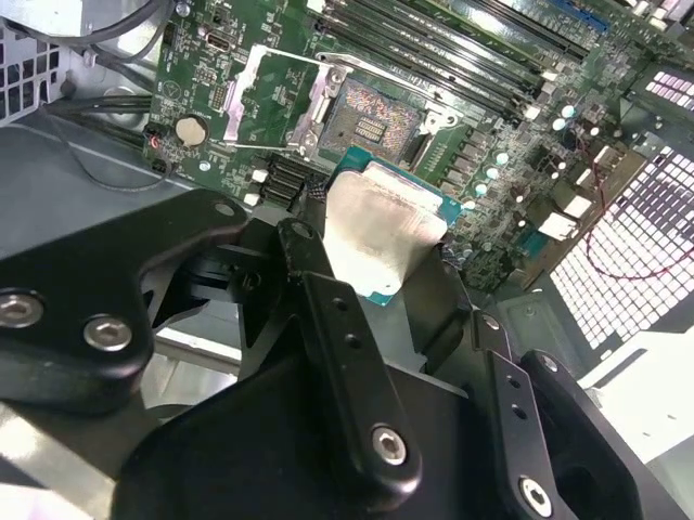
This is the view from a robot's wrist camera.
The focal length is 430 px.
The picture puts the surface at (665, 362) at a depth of 22.4 cm.
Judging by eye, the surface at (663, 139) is 26.2 cm from the camera.
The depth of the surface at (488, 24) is 25.4 cm.
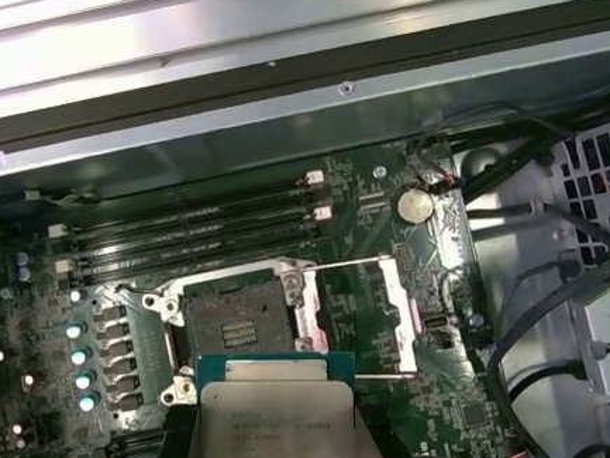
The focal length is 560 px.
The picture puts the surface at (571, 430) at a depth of 34.9 cm.
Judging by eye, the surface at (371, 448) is 13.7 cm from the camera.
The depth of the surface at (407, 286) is 33.1 cm.
